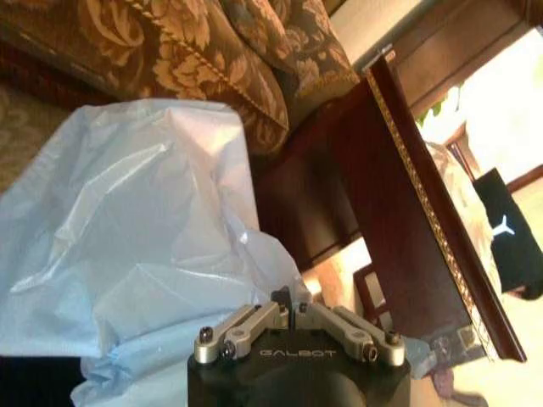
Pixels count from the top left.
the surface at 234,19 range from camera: 39.1 in
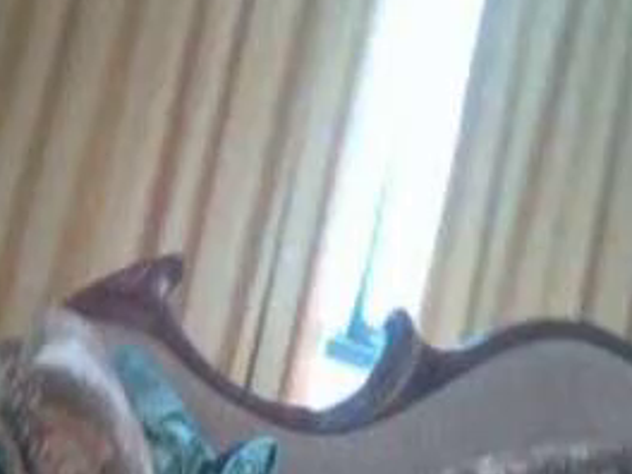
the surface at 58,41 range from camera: 95.2 in
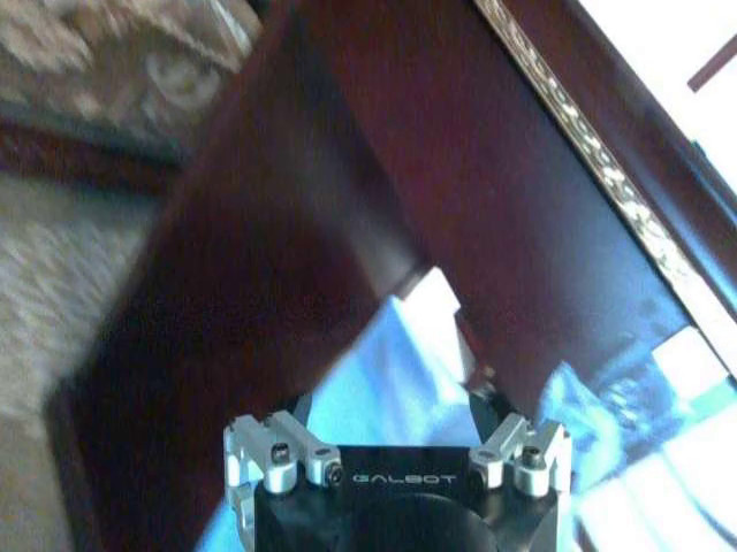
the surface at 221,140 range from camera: 16.2 in
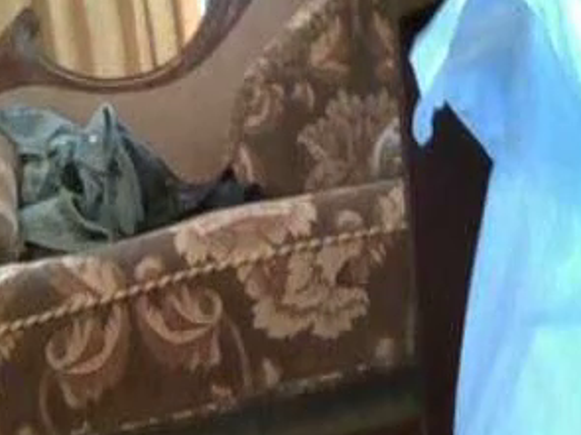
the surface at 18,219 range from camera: 55.9 in
